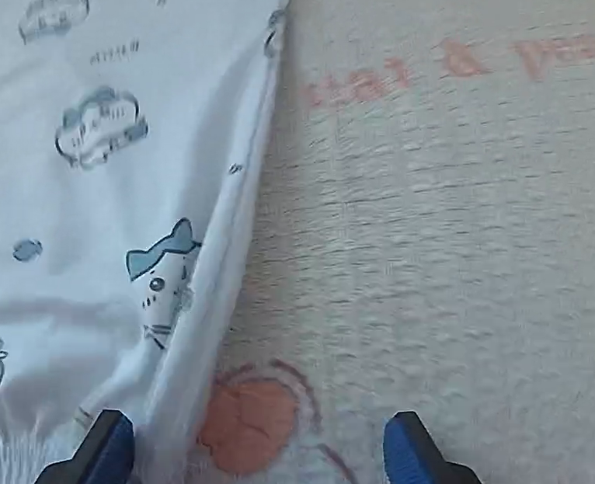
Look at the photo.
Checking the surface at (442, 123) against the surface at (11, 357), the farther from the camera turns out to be the surface at (442, 123).
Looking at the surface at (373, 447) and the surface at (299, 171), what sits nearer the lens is the surface at (373, 447).
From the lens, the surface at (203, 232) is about 142 millimetres away.
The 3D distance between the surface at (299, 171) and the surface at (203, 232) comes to 38 millimetres.
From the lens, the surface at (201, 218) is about 144 millimetres away.
